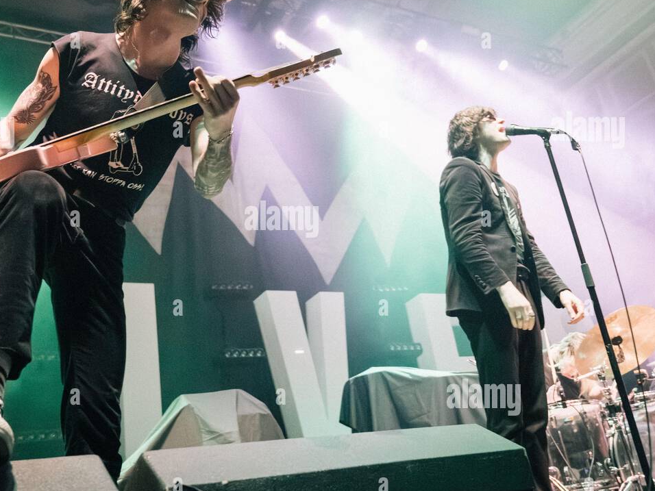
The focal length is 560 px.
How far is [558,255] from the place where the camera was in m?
7.35

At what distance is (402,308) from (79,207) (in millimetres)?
4532

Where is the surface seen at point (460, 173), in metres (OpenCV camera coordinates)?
(0.64, -0.35, 2.80)

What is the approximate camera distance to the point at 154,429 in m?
4.13

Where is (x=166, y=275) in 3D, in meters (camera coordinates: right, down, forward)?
(-1.41, 0.27, 4.83)

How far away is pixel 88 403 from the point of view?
1615 mm

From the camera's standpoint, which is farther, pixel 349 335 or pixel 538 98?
pixel 538 98

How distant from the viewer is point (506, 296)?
2381 millimetres

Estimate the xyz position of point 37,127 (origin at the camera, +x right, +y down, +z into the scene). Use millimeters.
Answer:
(-972, -397, 1810)

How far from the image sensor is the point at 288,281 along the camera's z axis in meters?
5.38

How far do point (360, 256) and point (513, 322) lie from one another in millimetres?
3609

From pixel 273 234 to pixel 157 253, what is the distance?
119cm

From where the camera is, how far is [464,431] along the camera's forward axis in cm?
161

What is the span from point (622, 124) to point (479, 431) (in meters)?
7.11

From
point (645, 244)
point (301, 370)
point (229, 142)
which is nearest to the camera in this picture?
point (229, 142)

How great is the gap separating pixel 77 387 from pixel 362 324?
4.14 m

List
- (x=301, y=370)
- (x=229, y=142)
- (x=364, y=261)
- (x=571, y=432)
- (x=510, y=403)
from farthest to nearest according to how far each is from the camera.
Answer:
(x=364, y=261)
(x=301, y=370)
(x=571, y=432)
(x=510, y=403)
(x=229, y=142)

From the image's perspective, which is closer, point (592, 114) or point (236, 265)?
point (236, 265)

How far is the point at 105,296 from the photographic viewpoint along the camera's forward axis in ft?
5.73

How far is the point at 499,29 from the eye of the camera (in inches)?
309

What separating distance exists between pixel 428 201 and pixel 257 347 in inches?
115

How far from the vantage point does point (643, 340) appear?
4247mm
